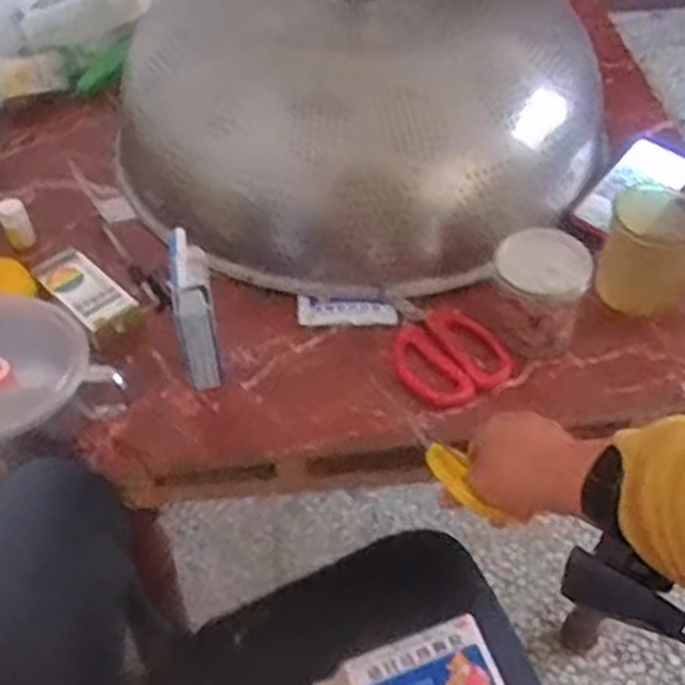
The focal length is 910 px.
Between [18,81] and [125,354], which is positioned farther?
[18,81]

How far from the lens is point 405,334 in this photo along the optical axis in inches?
33.67

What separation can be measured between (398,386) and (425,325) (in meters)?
0.078

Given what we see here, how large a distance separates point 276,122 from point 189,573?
0.815 metres

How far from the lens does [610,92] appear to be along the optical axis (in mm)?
1124

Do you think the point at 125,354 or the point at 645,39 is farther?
the point at 645,39

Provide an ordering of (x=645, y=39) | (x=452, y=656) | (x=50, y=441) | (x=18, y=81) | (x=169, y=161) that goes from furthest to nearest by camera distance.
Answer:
1. (x=645, y=39)
2. (x=18, y=81)
3. (x=169, y=161)
4. (x=452, y=656)
5. (x=50, y=441)

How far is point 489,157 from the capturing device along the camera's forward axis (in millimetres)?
865

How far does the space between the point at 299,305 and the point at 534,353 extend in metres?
0.231

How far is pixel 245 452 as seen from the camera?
2.551 ft

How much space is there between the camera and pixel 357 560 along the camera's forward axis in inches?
36.44

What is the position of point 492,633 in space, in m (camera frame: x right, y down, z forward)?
(0.151, 0.293, 0.896)

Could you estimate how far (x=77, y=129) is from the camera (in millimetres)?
1094

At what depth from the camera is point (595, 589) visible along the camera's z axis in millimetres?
491

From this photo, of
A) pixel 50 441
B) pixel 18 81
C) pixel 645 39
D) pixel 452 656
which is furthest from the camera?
pixel 645 39

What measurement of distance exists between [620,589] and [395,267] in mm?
467

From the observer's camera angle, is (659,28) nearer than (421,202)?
No

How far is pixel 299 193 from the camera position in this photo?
2.877 ft

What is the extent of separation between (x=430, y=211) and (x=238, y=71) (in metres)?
0.224

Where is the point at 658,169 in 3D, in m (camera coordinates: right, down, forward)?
(0.342, -0.188, 0.982)

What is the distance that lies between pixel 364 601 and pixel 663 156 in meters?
0.576

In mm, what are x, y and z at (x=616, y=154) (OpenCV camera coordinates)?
(314, -215, 1044)

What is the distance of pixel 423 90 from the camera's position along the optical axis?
2.857 ft
